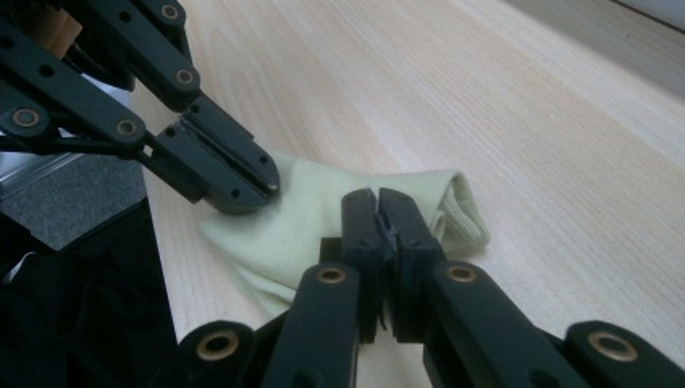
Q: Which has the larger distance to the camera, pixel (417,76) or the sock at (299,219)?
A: pixel (417,76)
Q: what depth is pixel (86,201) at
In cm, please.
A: ~107.9cm
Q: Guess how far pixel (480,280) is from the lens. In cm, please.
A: ~6.5cm
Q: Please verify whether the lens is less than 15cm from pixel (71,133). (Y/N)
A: Y
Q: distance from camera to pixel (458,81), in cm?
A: ~16.7cm
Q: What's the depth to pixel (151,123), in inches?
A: ~7.9in
